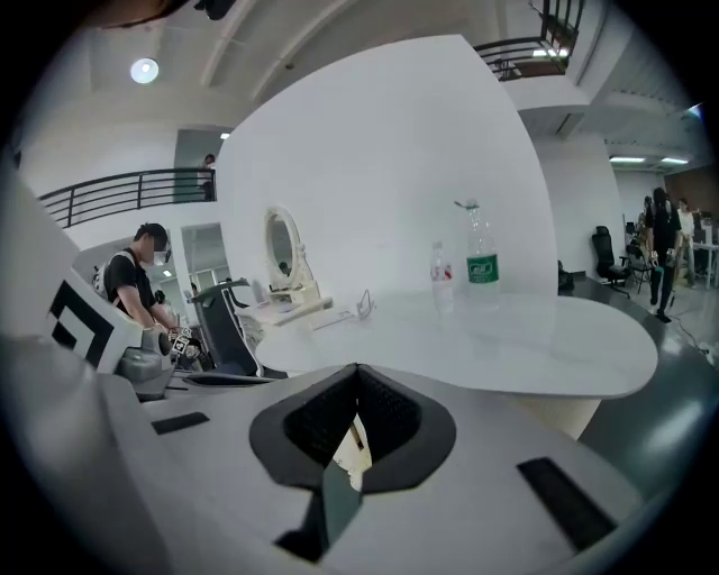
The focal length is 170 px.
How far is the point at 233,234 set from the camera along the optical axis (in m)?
2.20

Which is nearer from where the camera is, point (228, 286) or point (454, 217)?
point (454, 217)

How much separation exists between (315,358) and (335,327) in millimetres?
205

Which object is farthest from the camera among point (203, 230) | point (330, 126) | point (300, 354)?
point (203, 230)

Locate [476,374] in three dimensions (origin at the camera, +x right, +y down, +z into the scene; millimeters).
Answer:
(198, 153, 231)

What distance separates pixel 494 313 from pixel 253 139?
8.303 ft

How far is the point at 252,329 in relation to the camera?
4.079 ft

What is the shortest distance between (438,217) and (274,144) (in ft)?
5.09

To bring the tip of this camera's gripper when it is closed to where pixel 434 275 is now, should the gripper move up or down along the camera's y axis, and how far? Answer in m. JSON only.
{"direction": "up", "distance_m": 0.078}

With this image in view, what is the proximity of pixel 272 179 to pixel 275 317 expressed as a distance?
1225mm

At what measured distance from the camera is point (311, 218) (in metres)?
1.11

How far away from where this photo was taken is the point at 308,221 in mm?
1141

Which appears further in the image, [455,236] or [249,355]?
[249,355]

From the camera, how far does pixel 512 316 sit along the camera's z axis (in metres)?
0.36

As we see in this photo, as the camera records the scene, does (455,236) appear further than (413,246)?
No

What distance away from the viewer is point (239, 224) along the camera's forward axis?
76.56 inches

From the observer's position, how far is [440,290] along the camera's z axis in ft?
1.64

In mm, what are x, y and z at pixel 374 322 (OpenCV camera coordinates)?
(54, 136, 577)

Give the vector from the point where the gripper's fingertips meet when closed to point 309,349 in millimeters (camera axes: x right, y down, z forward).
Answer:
(-140, 144, 369)

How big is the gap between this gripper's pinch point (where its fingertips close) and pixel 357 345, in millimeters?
360

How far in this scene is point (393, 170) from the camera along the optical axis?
71.0 cm

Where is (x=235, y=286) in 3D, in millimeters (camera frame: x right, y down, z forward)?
(-1361, 37, 1633)

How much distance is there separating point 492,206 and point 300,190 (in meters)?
1.18

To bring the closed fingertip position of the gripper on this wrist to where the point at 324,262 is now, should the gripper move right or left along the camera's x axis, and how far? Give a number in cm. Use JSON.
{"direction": "left", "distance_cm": 23.1}

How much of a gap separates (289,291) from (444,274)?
1134 millimetres

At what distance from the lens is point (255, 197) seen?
1536 millimetres

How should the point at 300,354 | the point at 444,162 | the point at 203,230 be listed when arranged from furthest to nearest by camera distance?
the point at 203,230, the point at 444,162, the point at 300,354
